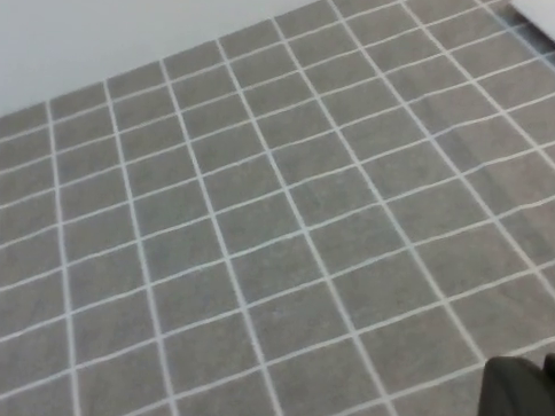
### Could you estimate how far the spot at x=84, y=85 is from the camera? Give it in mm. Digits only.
565

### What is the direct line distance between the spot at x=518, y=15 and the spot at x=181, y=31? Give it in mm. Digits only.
258

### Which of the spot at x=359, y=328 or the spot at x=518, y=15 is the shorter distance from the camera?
spot at x=359, y=328

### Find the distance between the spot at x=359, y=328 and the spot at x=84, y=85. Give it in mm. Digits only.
336

